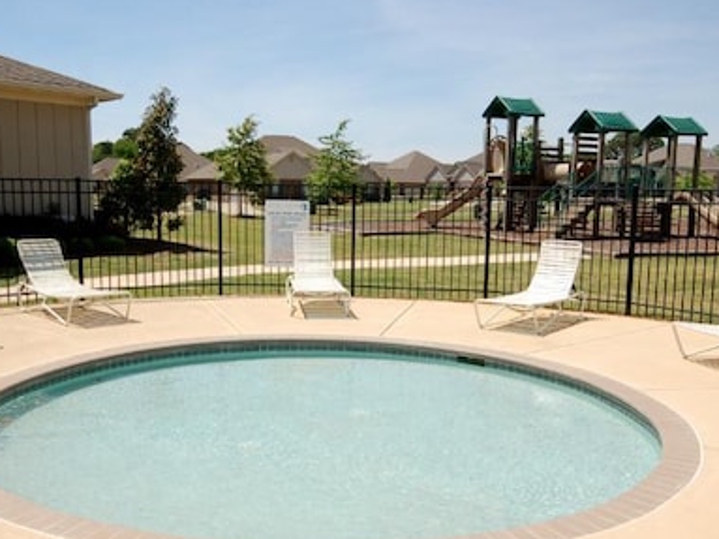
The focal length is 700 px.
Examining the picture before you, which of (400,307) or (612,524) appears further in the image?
(400,307)

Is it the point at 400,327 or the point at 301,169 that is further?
the point at 301,169

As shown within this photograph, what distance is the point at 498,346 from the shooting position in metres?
8.24

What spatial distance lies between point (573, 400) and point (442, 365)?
1708mm

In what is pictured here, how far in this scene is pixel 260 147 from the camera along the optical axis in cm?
4996

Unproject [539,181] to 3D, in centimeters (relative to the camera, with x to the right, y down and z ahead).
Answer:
(719, -350, 2832)

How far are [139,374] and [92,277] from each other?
23.5 ft

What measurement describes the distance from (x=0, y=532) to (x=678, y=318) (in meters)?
9.33

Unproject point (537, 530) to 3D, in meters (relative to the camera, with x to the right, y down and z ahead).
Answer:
(0.95, 1.40, 3.70)

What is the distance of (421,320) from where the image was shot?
9821mm

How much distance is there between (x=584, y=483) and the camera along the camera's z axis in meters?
5.14

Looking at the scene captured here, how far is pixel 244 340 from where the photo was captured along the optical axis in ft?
27.6

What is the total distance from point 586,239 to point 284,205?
14644 mm

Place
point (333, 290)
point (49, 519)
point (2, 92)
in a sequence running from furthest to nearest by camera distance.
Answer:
point (2, 92), point (333, 290), point (49, 519)

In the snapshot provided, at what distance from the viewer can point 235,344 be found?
8386mm

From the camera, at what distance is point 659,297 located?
12.6 metres

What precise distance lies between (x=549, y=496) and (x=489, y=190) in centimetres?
656

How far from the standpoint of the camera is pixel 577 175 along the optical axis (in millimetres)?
26964

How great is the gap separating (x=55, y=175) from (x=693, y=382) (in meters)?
17.4

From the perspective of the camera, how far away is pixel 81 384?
7021 millimetres

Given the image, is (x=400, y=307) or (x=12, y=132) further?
(x=12, y=132)

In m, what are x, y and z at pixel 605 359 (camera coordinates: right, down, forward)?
(2.68, 0.99, 7.67)

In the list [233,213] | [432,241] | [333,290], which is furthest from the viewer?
[233,213]
